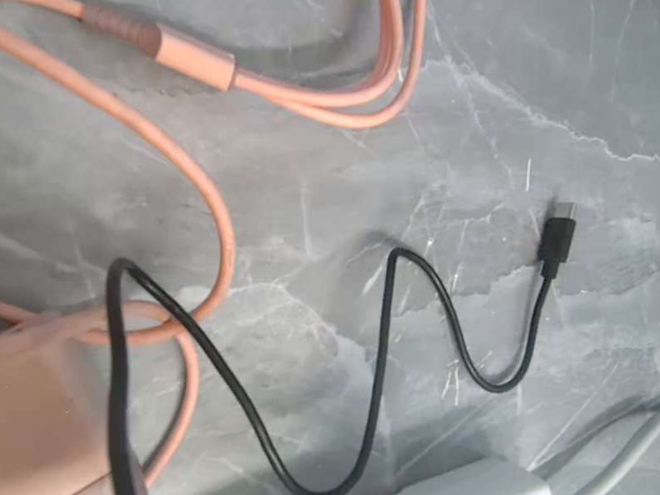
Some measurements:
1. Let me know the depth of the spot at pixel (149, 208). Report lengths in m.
0.152 m
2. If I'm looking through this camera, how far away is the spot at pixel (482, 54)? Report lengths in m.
0.221 m
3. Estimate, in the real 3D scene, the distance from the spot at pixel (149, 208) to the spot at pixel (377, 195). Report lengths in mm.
78 mm
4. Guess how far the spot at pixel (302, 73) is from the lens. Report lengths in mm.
179 mm
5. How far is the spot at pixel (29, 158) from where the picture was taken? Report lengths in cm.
13.6 cm
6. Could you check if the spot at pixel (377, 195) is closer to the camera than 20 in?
yep
